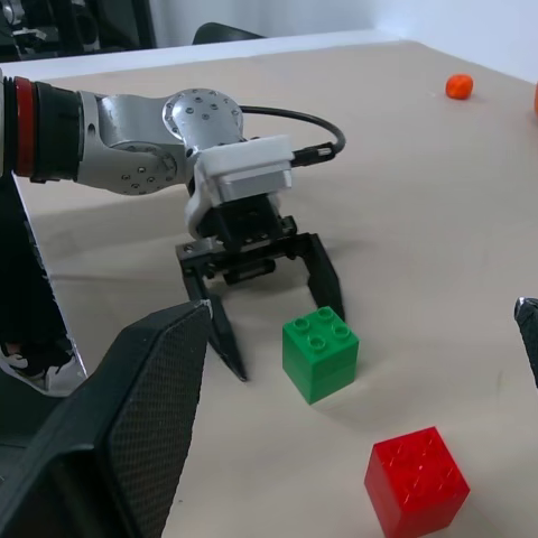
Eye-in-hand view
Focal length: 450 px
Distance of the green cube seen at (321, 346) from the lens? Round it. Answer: It's roughly 0.23 m from the lens.
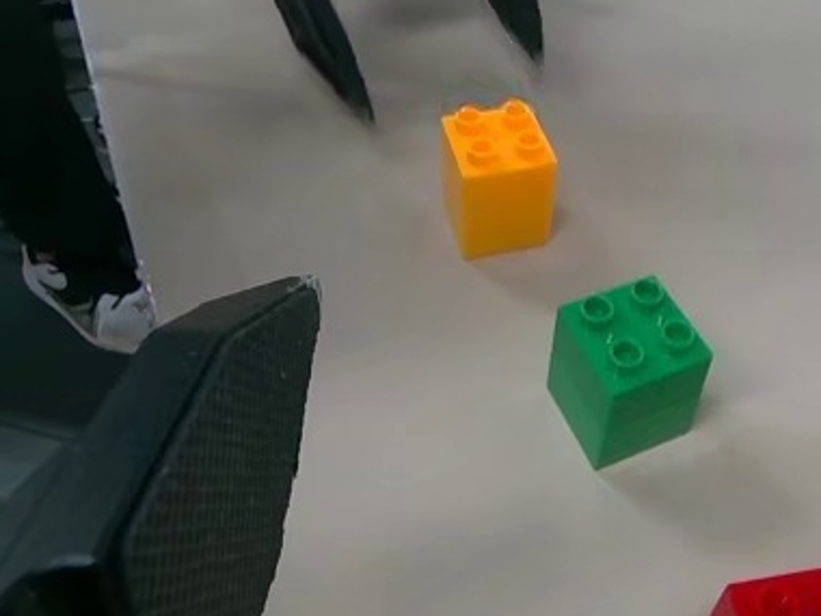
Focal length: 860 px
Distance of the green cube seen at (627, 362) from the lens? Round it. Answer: It's roughly 0.21 m from the lens.
